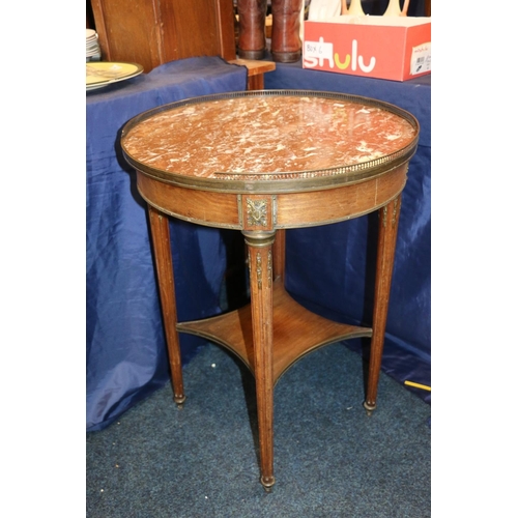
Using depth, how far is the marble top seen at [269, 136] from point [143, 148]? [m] 0.26 m.
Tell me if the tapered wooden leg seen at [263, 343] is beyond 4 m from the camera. No.
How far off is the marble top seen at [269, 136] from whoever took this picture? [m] 1.72 m.
